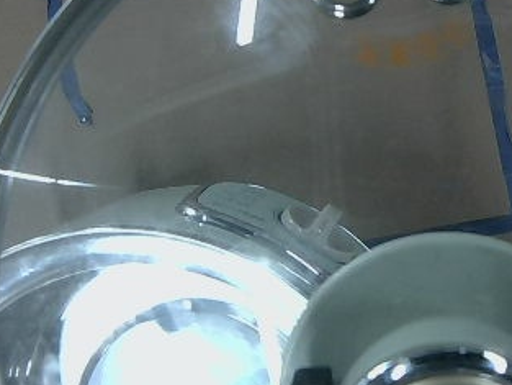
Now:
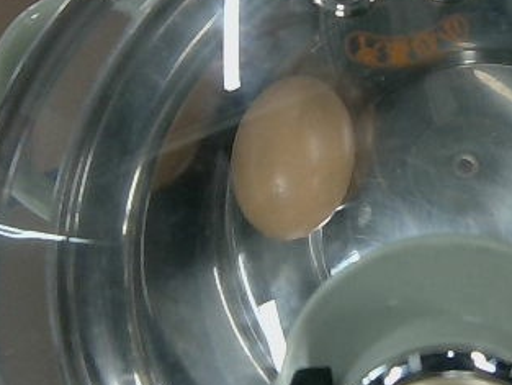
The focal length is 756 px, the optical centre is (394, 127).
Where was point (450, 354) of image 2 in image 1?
moved
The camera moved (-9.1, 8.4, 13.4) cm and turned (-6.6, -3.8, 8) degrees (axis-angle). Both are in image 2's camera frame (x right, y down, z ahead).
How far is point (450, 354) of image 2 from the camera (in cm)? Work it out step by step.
Same point in image 1: it moved, so can't triangulate
Depth: about 13.5 cm
